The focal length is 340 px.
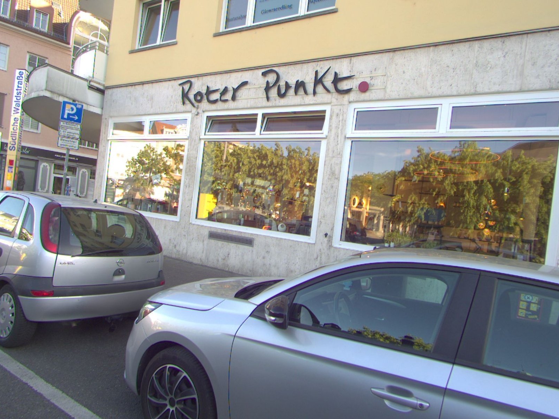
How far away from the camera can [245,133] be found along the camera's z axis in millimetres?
7642

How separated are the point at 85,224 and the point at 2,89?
84.5 ft

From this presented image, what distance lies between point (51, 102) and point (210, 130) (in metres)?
4.92

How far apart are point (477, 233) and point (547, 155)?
4.88 m

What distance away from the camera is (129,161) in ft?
35.3

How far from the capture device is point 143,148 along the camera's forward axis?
36.6ft

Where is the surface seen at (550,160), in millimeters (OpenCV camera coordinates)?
(5197, -906, 6769)

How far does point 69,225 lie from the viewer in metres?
3.34

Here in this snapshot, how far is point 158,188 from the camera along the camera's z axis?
957 centimetres

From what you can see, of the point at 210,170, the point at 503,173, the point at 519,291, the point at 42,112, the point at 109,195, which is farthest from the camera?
the point at 503,173

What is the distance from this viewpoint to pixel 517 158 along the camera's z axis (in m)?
11.2

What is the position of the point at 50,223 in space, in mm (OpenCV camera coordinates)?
(-2218, 129, 3283)

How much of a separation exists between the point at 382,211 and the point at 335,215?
544 cm

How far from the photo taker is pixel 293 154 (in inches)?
482

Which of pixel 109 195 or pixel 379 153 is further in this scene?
pixel 379 153

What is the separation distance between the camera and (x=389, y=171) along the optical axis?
11.4 metres

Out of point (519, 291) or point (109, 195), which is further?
point (109, 195)

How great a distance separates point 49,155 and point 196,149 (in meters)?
21.2

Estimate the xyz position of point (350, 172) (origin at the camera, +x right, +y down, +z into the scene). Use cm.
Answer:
(137, -68, 667)

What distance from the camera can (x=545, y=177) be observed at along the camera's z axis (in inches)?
280

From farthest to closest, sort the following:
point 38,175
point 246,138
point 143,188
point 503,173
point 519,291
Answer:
point 38,175 > point 503,173 > point 143,188 > point 246,138 > point 519,291

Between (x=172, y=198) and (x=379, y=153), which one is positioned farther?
(x=379, y=153)

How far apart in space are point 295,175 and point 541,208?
24.0ft
